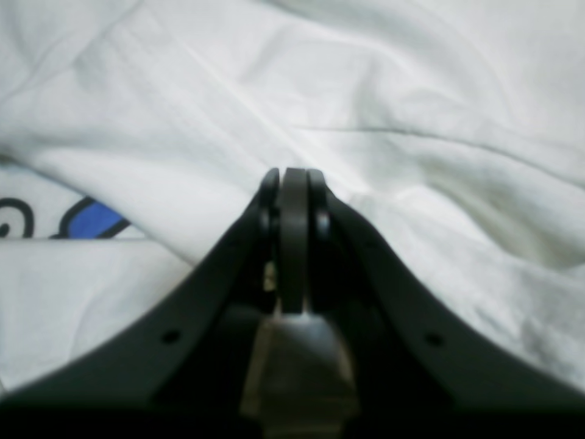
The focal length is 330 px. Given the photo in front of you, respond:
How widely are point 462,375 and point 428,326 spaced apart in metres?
0.011

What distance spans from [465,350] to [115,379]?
0.055 metres

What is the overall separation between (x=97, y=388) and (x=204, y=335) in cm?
1.7

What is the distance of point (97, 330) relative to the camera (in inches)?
4.51

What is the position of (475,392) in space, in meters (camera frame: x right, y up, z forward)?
(0.026, -0.025, 0.047)

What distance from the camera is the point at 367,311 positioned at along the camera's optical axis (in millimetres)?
73

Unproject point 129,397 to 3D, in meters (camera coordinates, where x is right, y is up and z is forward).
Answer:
(-0.022, -0.025, 0.046)

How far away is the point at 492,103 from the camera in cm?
12.4

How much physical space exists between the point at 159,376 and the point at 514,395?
5.2cm

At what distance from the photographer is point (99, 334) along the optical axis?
0.374 ft

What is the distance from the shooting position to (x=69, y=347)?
0.374 ft

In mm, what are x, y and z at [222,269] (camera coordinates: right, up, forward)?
(-16, -11, 76)

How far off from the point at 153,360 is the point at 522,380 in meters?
0.057

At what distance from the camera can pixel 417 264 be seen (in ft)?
0.363

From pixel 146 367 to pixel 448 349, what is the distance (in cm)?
4.9

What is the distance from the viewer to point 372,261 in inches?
3.02

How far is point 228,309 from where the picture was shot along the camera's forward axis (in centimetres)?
6.8

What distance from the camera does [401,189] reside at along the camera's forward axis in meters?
0.120
